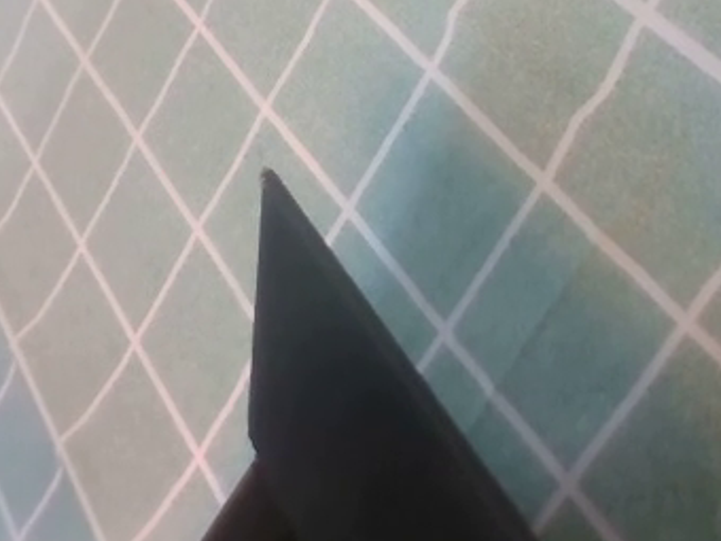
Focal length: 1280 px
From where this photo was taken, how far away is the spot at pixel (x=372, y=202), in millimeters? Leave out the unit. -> 315
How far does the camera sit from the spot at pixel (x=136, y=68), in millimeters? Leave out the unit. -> 412
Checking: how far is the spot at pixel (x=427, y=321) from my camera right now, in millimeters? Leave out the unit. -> 293
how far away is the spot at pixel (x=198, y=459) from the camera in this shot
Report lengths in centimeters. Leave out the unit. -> 35
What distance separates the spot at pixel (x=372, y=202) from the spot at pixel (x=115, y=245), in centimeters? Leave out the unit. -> 12
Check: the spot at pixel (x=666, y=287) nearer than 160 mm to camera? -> Nope
